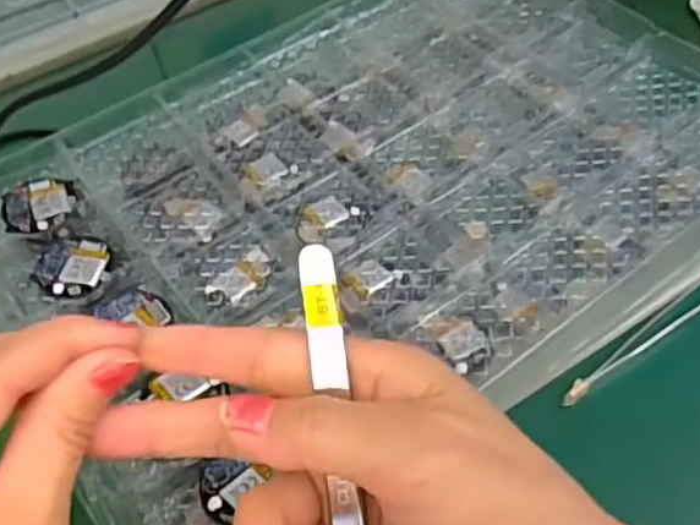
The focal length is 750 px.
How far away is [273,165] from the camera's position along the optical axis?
0.49m

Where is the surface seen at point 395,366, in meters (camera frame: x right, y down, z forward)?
(0.013, 0.029, 0.205)

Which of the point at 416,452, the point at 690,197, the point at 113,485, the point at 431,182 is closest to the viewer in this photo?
the point at 416,452

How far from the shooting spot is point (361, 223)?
454 millimetres

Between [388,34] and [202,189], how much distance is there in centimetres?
18.4

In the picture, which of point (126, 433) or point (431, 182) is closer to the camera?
point (126, 433)

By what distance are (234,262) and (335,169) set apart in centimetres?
9.6

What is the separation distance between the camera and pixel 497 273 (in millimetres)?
408

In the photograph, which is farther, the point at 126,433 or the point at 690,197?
the point at 690,197

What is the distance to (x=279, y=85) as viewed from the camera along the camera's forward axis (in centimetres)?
52.6

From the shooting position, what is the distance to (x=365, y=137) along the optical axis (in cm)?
49.2

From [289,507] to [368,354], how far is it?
0.05 meters

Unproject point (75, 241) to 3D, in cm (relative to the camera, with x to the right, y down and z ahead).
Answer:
(-15.7, -1.2, 43.0)

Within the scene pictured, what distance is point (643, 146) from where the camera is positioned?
455 millimetres

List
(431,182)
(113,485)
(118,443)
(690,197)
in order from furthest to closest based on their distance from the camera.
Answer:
(431,182)
(690,197)
(113,485)
(118,443)

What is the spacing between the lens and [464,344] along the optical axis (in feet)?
1.27

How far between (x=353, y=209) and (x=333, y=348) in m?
0.26

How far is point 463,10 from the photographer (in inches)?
21.76

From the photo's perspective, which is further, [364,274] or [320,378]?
[364,274]

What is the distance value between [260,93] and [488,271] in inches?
8.41

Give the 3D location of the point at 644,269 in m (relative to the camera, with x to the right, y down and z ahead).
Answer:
(0.156, 0.004, 0.400)

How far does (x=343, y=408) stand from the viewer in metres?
0.19

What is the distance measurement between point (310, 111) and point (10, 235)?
0.20 m
